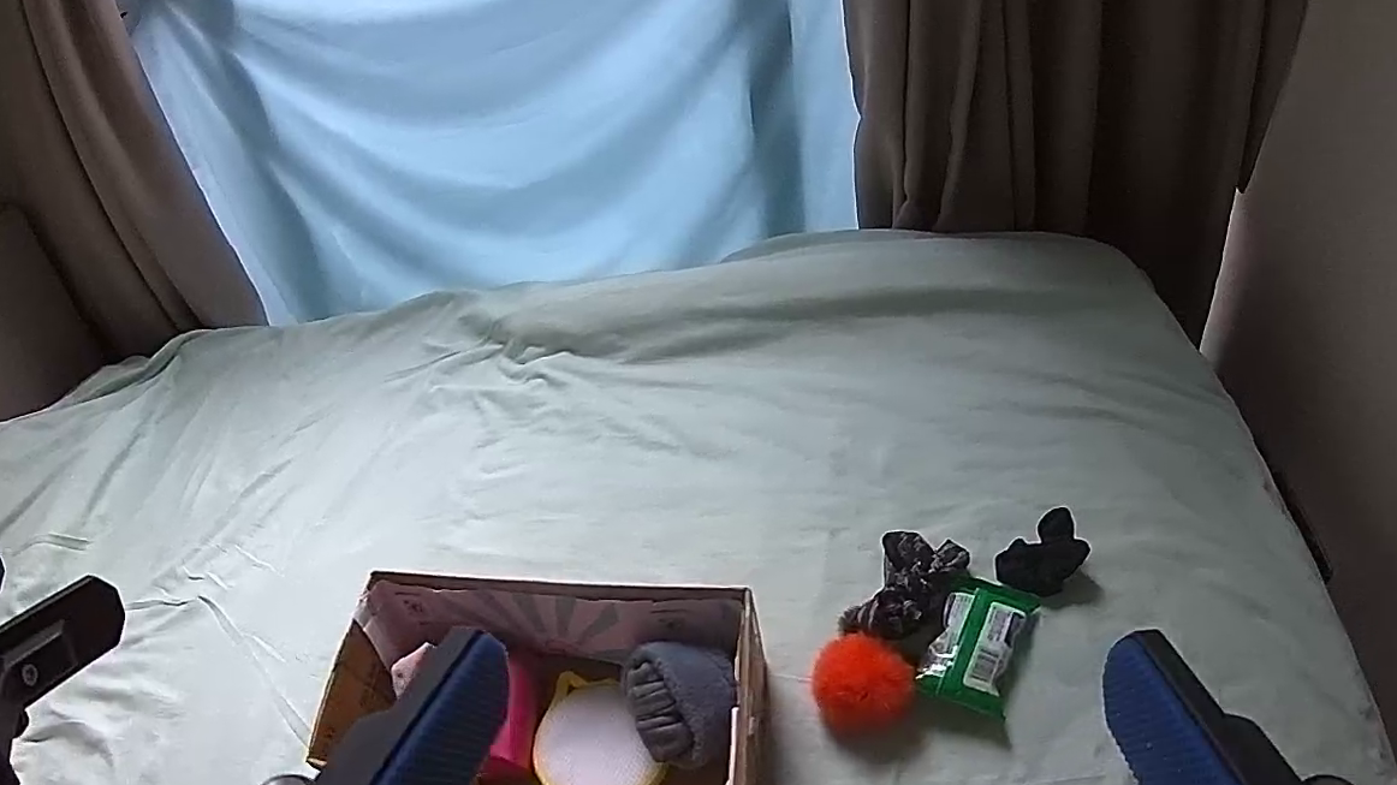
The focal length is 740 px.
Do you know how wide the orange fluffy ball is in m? about 0.070 m
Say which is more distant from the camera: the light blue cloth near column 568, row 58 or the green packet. the light blue cloth
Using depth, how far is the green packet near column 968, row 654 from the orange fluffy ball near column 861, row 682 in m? about 0.082 m
